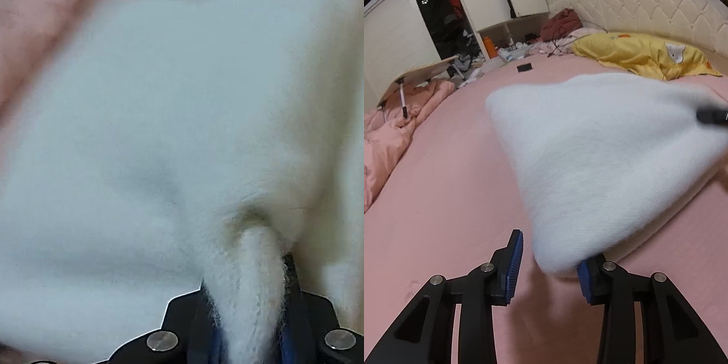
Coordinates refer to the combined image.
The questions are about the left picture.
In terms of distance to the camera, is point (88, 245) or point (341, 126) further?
point (88, 245)

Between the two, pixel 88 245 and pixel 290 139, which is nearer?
pixel 290 139

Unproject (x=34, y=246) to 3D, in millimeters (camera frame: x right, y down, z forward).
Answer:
(-74, 32, 185)

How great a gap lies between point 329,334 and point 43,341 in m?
0.134

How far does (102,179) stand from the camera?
18.0 cm

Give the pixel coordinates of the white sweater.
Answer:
(171,145)

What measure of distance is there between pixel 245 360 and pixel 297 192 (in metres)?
0.053

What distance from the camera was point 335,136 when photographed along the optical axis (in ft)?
0.451

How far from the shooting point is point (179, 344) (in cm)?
7.9

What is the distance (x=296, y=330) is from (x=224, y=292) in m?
0.021

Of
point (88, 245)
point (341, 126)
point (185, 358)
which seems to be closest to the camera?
point (185, 358)

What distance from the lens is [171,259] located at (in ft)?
0.456

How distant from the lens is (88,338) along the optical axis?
0.484 feet

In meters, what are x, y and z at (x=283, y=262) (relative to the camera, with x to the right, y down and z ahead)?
(0.027, 0.022, 0.101)

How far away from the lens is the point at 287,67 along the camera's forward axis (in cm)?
14.4

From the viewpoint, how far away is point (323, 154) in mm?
128

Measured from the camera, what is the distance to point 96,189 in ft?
0.582

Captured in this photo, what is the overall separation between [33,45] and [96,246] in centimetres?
69.2
